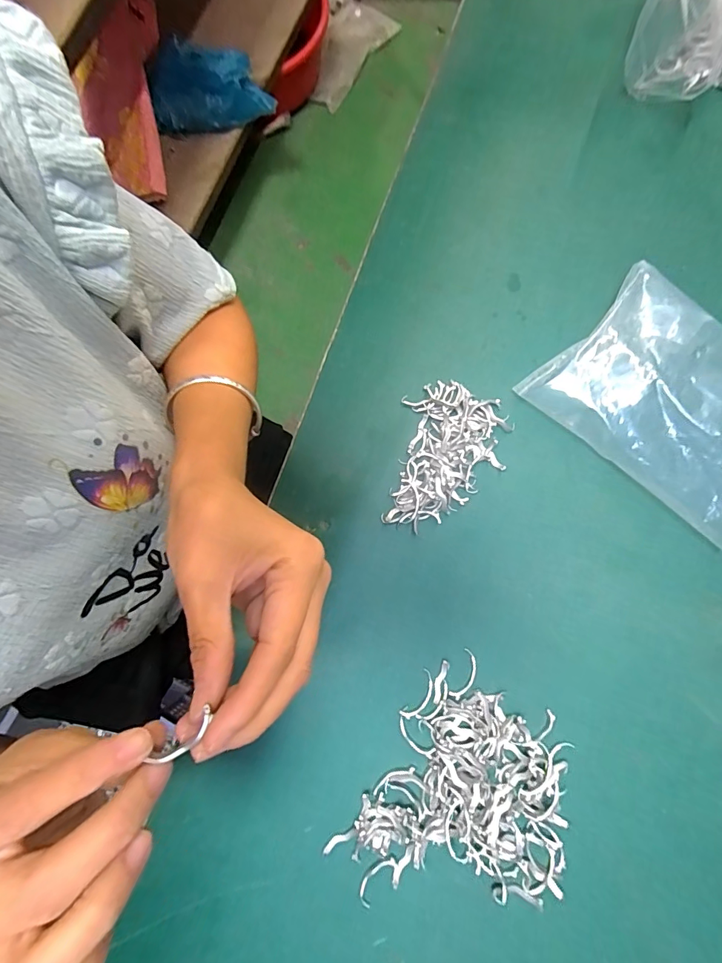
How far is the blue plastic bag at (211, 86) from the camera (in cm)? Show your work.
Endpoints: (151, 102), (276, 102)
Real size ≈ 27.6 cm
Apparent size = 276 − 151 = 125 px
Focal length ≈ 430 px
Depth = focal length × real size ÷ apparent size = 430 × 27.6 ÷ 125 = 94.9 cm
